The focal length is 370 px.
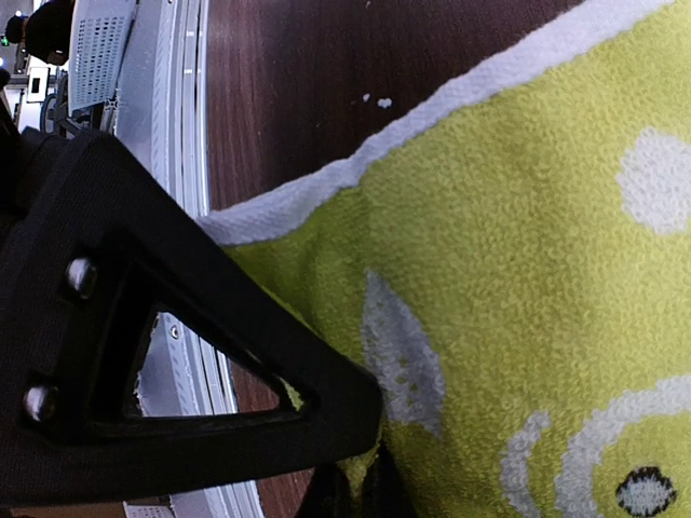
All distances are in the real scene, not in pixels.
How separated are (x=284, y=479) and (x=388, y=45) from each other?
6.96 inches

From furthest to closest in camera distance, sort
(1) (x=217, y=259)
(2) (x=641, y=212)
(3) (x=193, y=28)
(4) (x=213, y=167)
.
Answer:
(3) (x=193, y=28)
(4) (x=213, y=167)
(1) (x=217, y=259)
(2) (x=641, y=212)

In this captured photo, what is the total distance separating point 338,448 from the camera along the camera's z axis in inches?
2.61

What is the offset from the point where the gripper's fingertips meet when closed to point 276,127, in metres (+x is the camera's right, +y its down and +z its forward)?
(-0.028, -0.101, 0.031)

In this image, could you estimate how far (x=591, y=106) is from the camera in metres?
0.04

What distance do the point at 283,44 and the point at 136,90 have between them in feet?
1.21

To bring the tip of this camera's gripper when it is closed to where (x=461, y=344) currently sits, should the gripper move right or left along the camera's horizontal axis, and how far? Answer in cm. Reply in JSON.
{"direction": "right", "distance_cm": 1.7}

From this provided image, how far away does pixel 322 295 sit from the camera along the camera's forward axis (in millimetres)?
81

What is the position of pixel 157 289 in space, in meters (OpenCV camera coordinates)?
(-0.036, 0.006, 0.061)

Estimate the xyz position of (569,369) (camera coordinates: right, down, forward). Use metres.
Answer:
(0.035, 0.018, 0.050)

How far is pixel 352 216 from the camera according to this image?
2.91 inches

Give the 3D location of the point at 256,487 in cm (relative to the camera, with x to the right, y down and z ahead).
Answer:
(-5.5, 13.4, 17.9)

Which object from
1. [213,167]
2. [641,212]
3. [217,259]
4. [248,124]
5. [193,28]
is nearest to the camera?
[641,212]

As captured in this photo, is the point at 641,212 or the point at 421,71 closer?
the point at 641,212

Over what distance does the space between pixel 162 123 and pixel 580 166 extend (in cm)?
27.8

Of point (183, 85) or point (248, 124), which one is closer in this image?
point (248, 124)

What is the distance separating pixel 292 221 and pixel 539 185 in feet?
0.17

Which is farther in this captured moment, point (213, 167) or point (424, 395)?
point (213, 167)

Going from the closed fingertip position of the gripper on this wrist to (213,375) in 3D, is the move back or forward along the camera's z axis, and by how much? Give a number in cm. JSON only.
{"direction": "forward", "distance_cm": 10.9}

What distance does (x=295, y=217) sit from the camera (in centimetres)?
7.9

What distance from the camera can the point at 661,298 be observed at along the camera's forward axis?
0.128ft

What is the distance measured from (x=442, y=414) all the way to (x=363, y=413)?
0.055 ft

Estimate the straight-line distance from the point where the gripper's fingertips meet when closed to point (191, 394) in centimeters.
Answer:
18.6

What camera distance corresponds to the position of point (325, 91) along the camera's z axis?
0.10m

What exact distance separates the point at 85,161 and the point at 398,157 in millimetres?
55

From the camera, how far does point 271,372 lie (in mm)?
72

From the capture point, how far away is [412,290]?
6.5 centimetres
